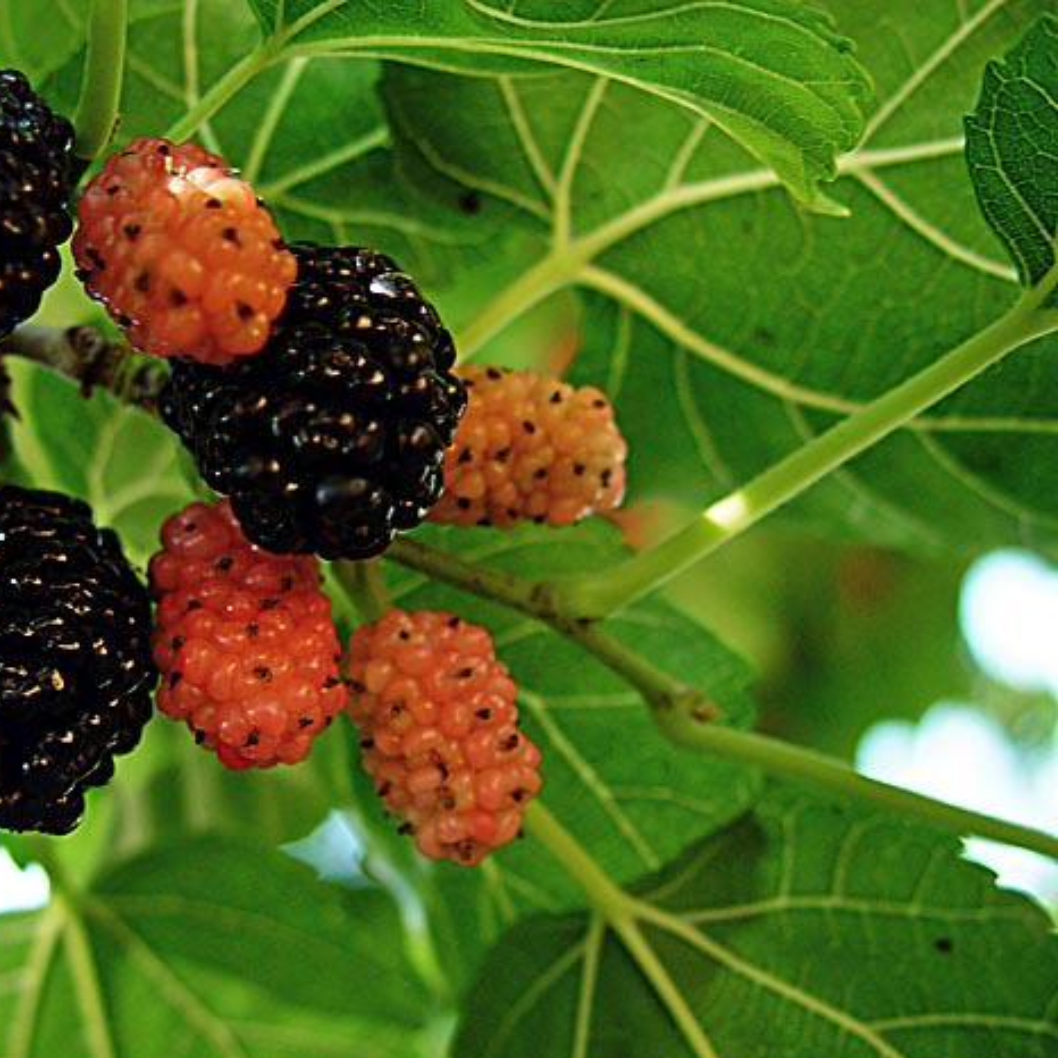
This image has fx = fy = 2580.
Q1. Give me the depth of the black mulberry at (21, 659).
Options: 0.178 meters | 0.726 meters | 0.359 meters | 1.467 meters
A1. 0.178 meters

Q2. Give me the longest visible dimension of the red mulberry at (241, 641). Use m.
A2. 0.019 meters

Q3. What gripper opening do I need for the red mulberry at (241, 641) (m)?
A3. 0.013 meters

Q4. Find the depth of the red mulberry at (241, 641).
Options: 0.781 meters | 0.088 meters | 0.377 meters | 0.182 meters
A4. 0.182 meters

